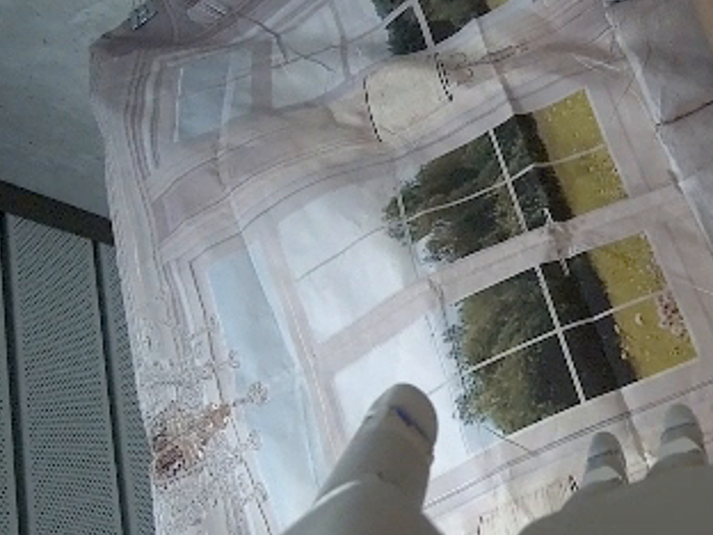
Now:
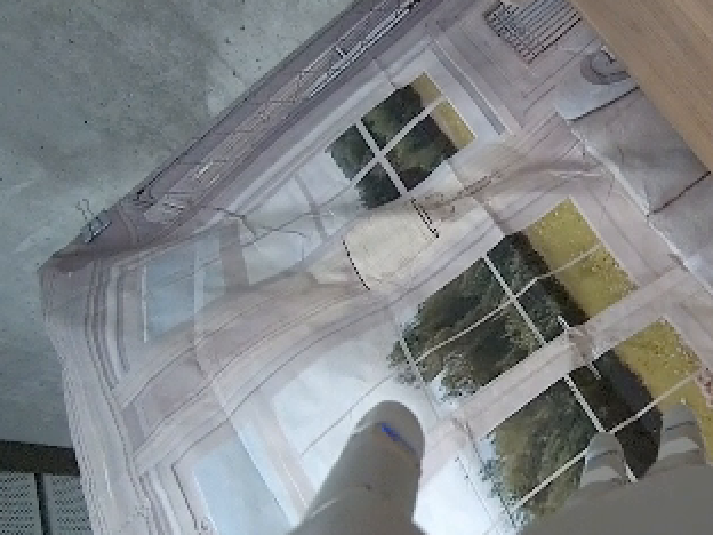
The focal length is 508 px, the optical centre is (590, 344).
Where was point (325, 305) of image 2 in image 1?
[337, 145]
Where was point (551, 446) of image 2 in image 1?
[509, 327]
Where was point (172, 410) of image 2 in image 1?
[194, 212]
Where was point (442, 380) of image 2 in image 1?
[427, 243]
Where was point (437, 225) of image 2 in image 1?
[452, 87]
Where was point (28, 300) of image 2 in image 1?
[84, 74]
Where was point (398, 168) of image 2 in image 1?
[429, 16]
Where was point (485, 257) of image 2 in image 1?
[491, 132]
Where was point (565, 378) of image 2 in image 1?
[536, 268]
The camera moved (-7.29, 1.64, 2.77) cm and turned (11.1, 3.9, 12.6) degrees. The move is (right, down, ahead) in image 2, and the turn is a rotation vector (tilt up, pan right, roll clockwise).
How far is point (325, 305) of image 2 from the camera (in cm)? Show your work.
Match in image 1: (337, 145)
Lens distortion: small, but non-square pixels can throw off triangulation
Depth by eye ~ 63.0 cm
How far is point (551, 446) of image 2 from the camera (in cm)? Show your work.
Match in image 1: (509, 327)
Lens distortion: small, but non-square pixels can throw off triangulation
Depth by eye ~ 48.9 cm
